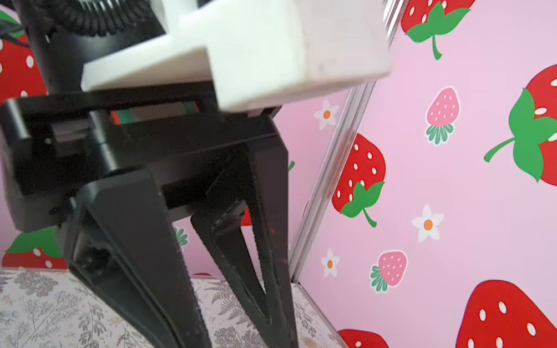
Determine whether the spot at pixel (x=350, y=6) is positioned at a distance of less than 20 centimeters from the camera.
yes
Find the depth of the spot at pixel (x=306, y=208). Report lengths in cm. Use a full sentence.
The spot at pixel (x=306, y=208) has a depth from the camera of 91.1 centimeters.
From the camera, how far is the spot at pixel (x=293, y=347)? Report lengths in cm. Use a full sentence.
The camera is separated from the spot at pixel (x=293, y=347) by 14.2 centimeters.
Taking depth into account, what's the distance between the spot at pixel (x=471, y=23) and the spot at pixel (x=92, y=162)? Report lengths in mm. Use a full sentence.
The estimated distance from the spot at pixel (x=92, y=162) to the spot at pixel (x=471, y=23) is 732 millimeters.
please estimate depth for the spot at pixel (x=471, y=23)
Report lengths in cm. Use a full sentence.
In camera coordinates, the spot at pixel (x=471, y=23) has a depth of 67.6 centimeters.
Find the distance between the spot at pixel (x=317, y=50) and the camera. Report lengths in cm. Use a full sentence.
The spot at pixel (x=317, y=50) appears at a camera distance of 6.8 centimeters.
